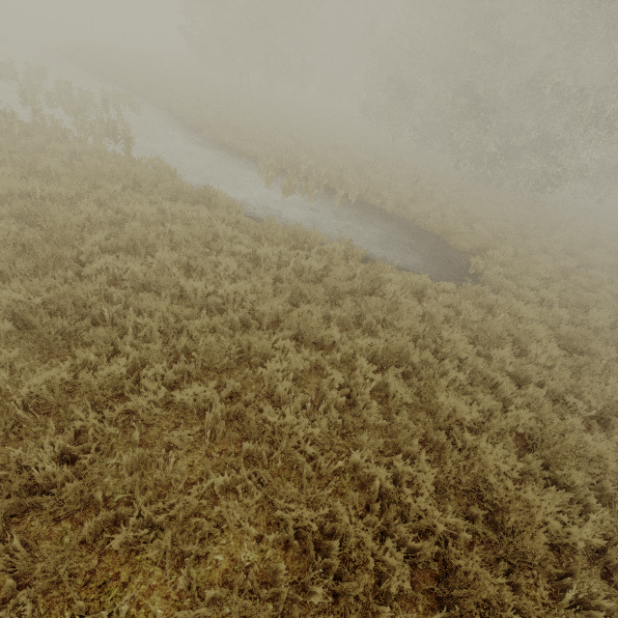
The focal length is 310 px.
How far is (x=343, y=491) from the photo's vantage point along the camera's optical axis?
3.84 meters

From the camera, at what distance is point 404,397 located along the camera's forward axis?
473cm

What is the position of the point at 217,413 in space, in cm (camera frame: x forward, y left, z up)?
(389, 115, -132)

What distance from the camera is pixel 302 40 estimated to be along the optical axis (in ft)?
96.2

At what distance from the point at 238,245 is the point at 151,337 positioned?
117 inches

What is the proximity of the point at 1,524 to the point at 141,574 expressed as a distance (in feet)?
4.20

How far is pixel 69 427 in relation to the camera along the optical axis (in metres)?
3.31

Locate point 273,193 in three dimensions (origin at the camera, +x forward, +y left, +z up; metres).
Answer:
(11.64, 1.33, 4.35)

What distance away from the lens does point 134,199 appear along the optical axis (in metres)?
7.09

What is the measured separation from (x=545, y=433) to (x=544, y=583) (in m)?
2.21

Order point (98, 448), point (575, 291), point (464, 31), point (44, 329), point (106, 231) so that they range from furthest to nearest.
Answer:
1. point (464, 31)
2. point (575, 291)
3. point (106, 231)
4. point (44, 329)
5. point (98, 448)

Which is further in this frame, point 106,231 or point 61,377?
point 106,231

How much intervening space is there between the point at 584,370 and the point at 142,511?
832cm

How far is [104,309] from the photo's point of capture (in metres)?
4.55

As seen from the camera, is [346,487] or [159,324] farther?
[159,324]

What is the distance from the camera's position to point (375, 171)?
16.8 meters

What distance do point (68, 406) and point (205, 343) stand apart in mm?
1767

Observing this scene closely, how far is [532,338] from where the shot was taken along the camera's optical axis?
7.14 m

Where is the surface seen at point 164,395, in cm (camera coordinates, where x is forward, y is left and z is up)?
(405, 189, -113)

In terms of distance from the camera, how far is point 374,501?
12.4 ft

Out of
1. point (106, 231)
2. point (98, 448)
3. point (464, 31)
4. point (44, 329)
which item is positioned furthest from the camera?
point (464, 31)

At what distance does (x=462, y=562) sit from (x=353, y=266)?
6068 millimetres
